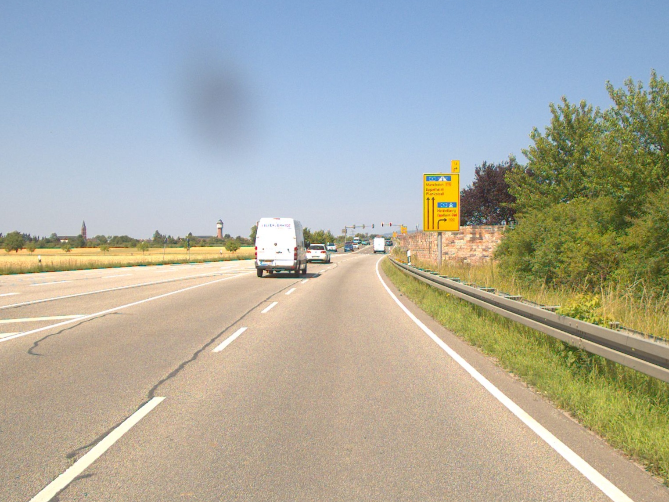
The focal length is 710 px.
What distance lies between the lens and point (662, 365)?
19.3 ft

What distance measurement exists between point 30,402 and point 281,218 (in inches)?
970

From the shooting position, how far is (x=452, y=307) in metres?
15.6

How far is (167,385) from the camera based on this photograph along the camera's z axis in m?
7.82

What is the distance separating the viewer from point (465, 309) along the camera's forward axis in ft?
46.2

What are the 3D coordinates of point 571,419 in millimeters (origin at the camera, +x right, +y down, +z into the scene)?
(2139, 1448, 6361)

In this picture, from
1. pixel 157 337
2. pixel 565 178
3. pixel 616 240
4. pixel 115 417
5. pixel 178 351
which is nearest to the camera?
pixel 115 417

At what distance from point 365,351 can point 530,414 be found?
4.26m

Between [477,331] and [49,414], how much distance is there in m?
7.55

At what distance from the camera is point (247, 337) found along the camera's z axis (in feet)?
39.2

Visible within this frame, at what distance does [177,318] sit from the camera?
48.5 feet

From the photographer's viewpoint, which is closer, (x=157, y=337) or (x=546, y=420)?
(x=546, y=420)

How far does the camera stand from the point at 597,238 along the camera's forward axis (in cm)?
1934

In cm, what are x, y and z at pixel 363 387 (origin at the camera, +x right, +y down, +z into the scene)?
(32, 142, 774)

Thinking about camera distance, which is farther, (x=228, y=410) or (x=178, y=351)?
(x=178, y=351)

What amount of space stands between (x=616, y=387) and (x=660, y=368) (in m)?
0.96

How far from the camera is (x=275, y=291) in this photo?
23437 millimetres

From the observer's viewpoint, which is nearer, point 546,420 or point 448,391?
point 546,420

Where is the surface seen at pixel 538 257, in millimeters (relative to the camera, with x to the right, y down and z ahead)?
(6075, 178, 21004)

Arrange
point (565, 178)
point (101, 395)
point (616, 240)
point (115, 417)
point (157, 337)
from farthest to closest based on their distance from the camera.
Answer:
point (565, 178) > point (616, 240) > point (157, 337) > point (101, 395) > point (115, 417)

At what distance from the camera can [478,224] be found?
46.4m

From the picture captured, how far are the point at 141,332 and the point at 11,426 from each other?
6.39 meters

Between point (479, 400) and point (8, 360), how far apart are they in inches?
241
